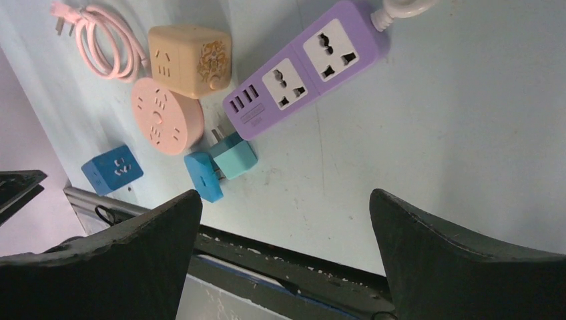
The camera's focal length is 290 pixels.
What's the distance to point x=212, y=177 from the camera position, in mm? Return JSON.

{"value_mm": 358}

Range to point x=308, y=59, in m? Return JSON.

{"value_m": 0.222}

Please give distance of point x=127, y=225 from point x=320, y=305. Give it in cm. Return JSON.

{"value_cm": 35.6}

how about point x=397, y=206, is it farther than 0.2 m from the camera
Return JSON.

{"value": false}

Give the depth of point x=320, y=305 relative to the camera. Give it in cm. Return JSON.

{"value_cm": 39.0}

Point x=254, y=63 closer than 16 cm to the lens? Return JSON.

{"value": false}

